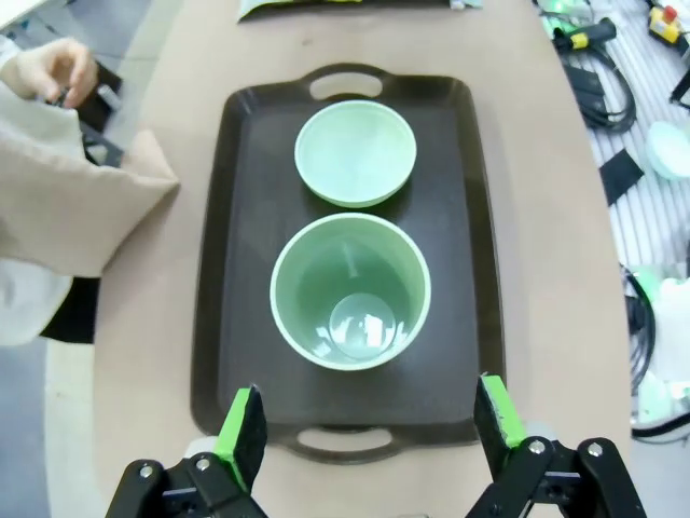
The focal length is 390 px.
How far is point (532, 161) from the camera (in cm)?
40.2
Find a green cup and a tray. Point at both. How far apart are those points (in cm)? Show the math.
Green cup: pixel (350, 281), depth ≈ 32.8 cm
Tray: pixel (417, 396), depth ≈ 34.0 cm
Gap in the image plane ≈ 12.2 cm
Depth gap = 34.0 - 32.8 = 1.2 cm
Straight-line distance = sqrt(gap in the image plane^2 + depth gap^2) = sqrt(12.2^2 + 1.2^2) = 12.3 cm
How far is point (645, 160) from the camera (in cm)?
54.0
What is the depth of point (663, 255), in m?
0.49
